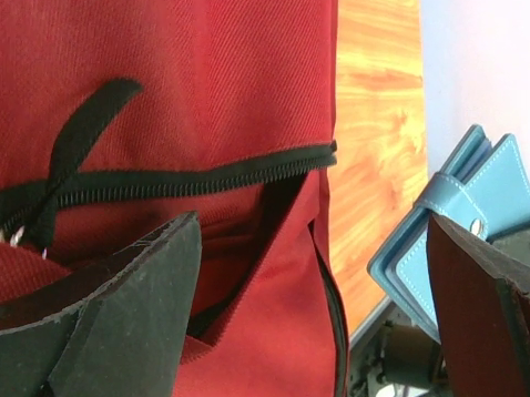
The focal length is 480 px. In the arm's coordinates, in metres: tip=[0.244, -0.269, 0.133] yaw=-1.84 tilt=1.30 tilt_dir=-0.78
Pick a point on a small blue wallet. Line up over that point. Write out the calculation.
Small blue wallet: pixel (479, 193)
Spot straight below the gripper: (60, 217)
Gap right in the picture: about 0.137 m
Gap up in the picture: about 0.015 m
Picture right, in the arm's axes = (cos(yaw), sin(yaw)) = (cos(-1.84), sin(-1.84)) = (-0.266, -0.964)
Picture up, in the arm's axes = (-sin(yaw), cos(yaw)) = (0.964, -0.266)
Move = gap right * picture right + gap up * picture up = 0.137 * (-0.266, -0.964) + 0.015 * (0.964, -0.266) = (-0.022, -0.136) m
New position = tip + move = (0.244, -0.269) + (-0.022, -0.136) = (0.222, -0.405) m
Distance to move = sqrt((-0.022)^2 + (-0.136)^2) = 0.138 m
Lined up to begin with (within 0.02 m)? 0.138 >= 0.02, so no
